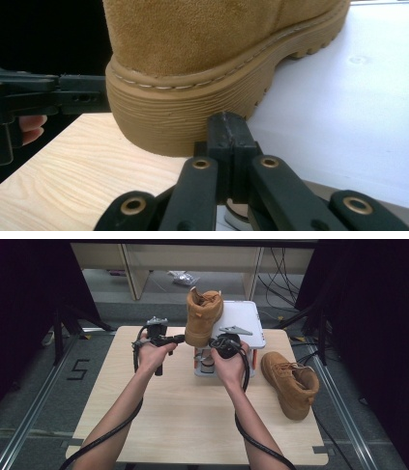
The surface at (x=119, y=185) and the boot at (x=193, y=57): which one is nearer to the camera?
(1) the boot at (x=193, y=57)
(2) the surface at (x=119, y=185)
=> 1
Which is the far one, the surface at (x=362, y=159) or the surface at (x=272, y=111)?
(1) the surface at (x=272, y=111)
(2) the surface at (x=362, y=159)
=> 1
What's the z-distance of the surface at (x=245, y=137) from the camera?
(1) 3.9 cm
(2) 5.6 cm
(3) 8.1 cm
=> 3
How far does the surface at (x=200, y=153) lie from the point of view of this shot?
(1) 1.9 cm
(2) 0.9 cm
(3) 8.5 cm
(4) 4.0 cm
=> 3
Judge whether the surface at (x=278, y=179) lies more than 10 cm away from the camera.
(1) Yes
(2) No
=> 2
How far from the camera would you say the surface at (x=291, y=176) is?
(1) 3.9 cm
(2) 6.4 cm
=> 2
